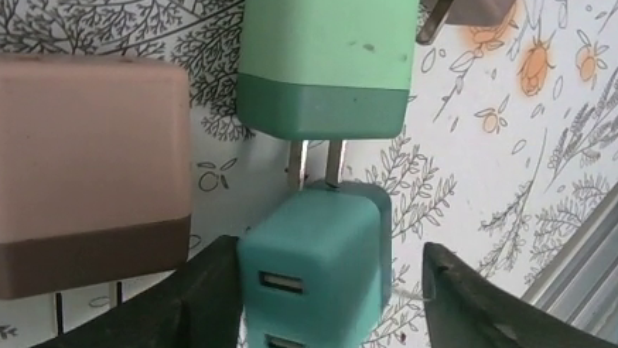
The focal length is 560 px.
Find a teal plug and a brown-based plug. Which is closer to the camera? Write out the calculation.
Teal plug: pixel (311, 286), depth ≈ 12.4 cm
Brown-based plug: pixel (71, 166), depth ≈ 10.1 cm
Depths: 10.1 < 12.4
Closer to the camera: brown-based plug
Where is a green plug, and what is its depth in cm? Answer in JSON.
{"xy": [330, 31], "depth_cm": 12.6}
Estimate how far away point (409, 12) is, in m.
0.138
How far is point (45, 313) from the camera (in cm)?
13.4
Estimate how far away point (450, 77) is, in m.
0.192
